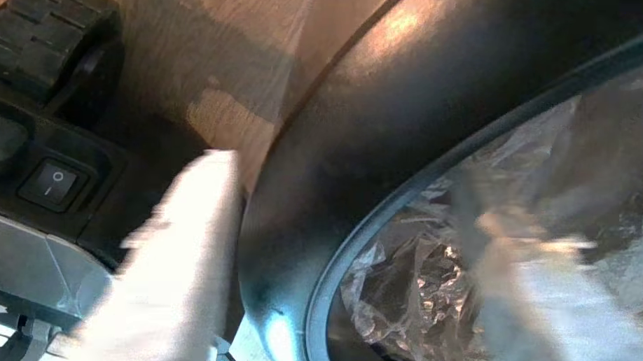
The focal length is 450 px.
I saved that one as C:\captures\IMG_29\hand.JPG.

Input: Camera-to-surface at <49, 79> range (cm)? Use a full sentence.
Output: In camera coordinates, the surface at <49, 79> has a depth of 29.1 cm.
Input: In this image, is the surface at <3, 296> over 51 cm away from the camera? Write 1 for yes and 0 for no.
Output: 0
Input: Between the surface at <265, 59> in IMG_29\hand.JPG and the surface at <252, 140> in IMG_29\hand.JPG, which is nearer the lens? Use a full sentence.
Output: Comparing the surface at <252, 140> in IMG_29\hand.JPG and the surface at <265, 59> in IMG_29\hand.JPG, the smaller distance from the camera belongs to the surface at <265, 59> in IMG_29\hand.JPG.
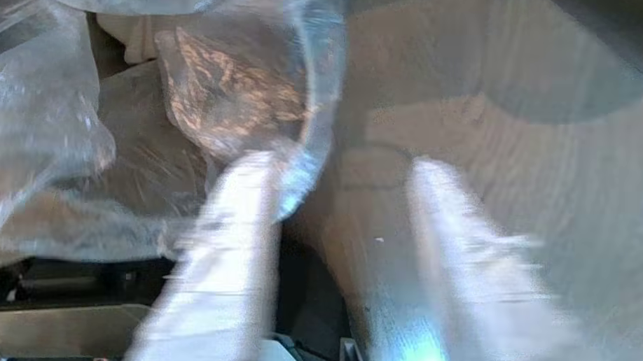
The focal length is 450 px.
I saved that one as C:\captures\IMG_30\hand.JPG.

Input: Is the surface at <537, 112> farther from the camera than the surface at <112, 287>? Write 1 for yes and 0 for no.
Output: 1
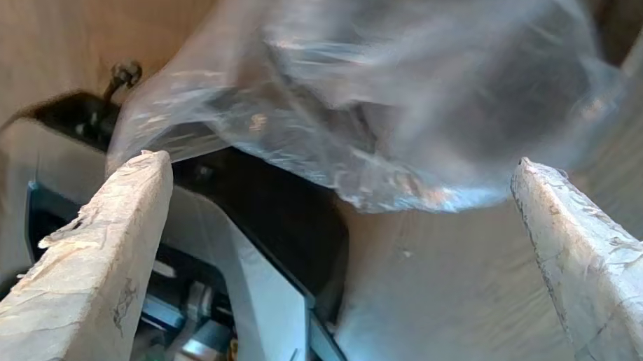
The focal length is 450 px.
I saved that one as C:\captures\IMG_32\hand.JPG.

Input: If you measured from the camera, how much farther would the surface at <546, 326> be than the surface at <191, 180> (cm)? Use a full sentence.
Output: In this image, the surface at <546, 326> is behind the surface at <191, 180> by roughly 26.8 cm.
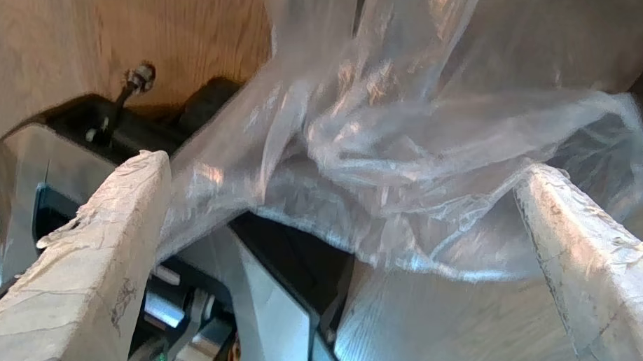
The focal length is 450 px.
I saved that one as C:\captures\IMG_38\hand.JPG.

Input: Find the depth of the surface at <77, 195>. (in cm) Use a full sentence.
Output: From the lens, the surface at <77, 195> is about 48.5 cm away.
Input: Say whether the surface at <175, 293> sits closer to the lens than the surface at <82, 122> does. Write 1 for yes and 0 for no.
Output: 0
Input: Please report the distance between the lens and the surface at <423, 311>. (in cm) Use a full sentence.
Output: From the viewpoint of this photo, the surface at <423, 311> is 76.8 cm away.
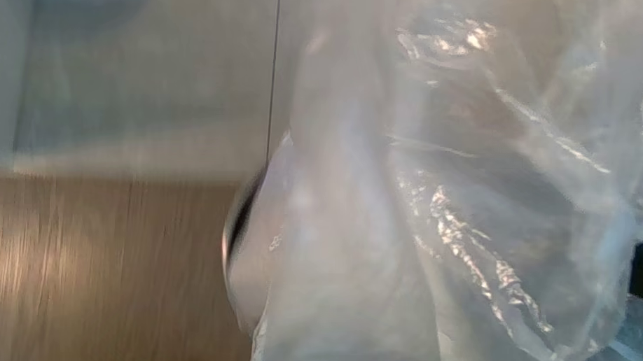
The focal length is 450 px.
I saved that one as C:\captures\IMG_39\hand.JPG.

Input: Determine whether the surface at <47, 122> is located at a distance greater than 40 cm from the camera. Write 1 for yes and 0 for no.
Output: 1
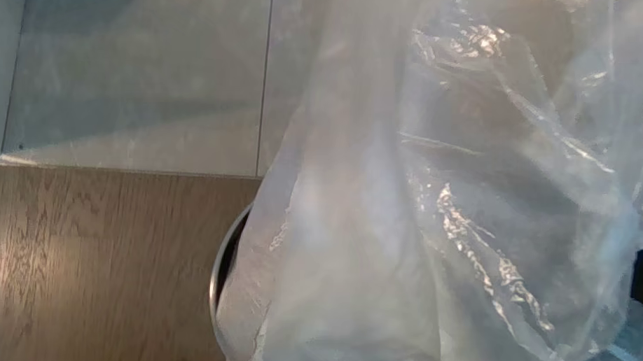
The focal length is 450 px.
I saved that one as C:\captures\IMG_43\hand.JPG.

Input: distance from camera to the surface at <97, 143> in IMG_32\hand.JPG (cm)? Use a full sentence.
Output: Relative to the camera, the surface at <97, 143> in IMG_32\hand.JPG sits at a depth of 44.4 cm.
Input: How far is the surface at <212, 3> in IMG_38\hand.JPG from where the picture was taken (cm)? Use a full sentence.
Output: The photo places the surface at <212, 3> in IMG_38\hand.JPG at a depth of 57.6 cm.
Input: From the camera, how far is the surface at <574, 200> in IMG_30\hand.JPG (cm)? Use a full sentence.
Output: The photo places the surface at <574, 200> in IMG_30\hand.JPG at a depth of 63.7 cm.
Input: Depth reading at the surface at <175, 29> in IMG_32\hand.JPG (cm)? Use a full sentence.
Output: The surface at <175, 29> in IMG_32\hand.JPG appears at a camera distance of 62.7 cm.
